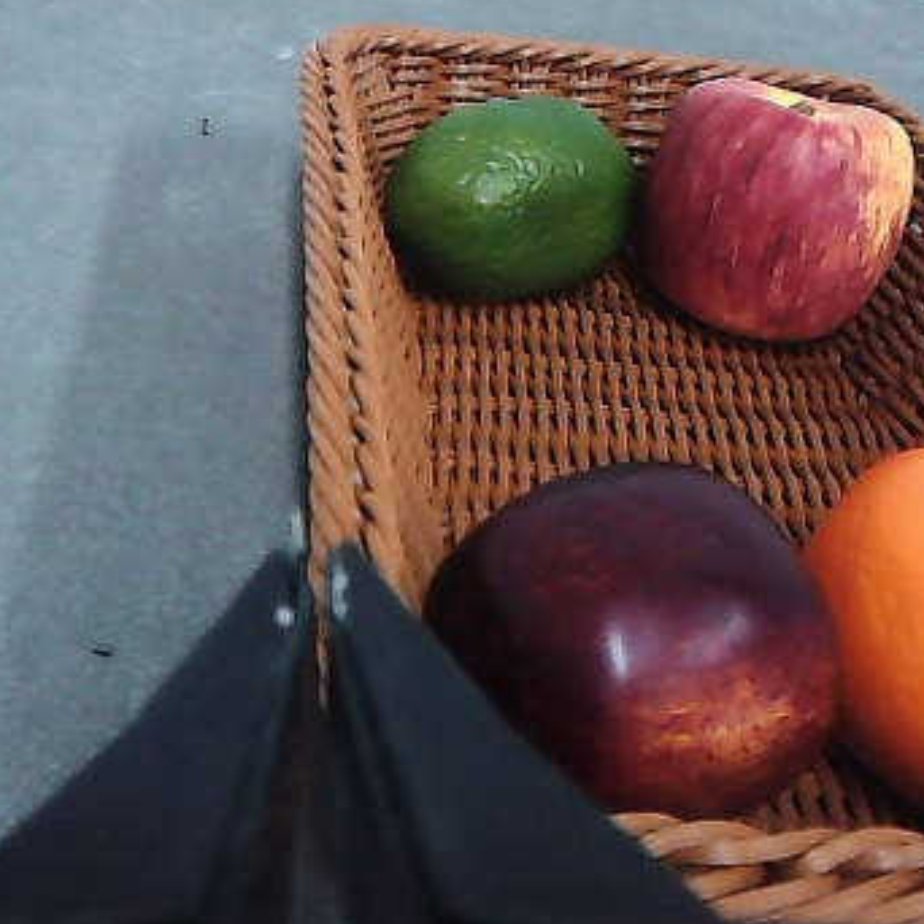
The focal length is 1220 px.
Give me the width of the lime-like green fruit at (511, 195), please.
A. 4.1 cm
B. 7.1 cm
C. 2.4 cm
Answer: B. 7.1 cm
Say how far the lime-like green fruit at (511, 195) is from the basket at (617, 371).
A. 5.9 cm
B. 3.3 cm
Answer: A. 5.9 cm
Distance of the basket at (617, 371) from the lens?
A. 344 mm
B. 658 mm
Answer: A. 344 mm
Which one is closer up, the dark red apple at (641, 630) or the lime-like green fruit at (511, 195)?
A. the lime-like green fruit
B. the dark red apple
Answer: B. the dark red apple
